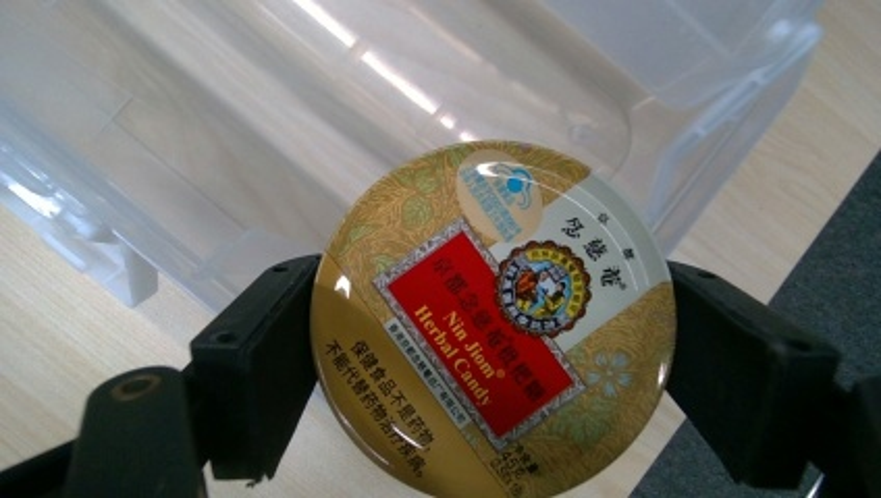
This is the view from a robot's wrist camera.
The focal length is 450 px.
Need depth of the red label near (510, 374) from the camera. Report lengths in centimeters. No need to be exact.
7 cm
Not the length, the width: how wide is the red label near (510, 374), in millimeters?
12 mm
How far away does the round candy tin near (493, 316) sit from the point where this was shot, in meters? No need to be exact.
0.07 m
